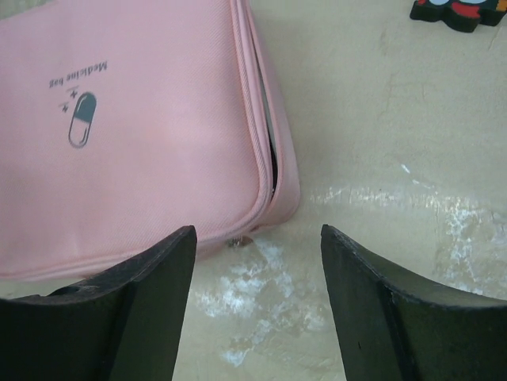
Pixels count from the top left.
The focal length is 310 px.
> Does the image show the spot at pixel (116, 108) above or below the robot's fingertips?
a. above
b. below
a
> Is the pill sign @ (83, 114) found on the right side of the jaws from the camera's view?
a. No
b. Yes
a
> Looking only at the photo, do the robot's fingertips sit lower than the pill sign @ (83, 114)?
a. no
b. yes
b
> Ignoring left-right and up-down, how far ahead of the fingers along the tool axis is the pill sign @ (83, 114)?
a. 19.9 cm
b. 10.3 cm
b
